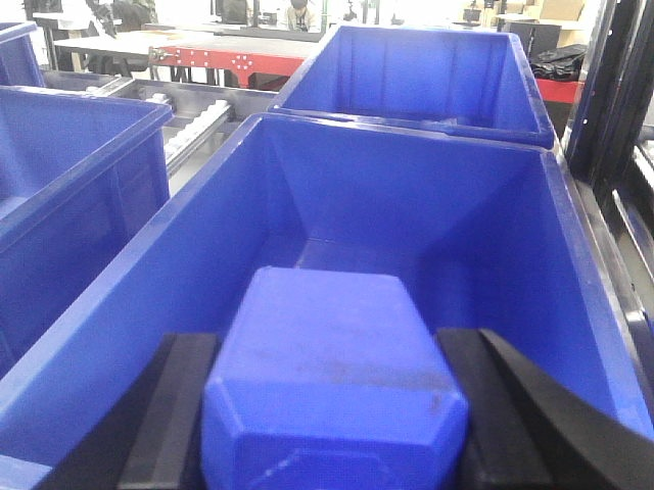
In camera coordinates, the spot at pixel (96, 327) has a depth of 34 cm.
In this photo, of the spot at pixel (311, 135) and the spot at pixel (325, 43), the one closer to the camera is the spot at pixel (311, 135).
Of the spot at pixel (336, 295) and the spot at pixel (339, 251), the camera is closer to the spot at pixel (336, 295).
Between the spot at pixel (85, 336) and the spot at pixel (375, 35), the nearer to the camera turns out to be the spot at pixel (85, 336).
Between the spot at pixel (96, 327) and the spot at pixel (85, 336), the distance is 1 cm.
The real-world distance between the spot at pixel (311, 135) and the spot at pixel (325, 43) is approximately 37 cm.
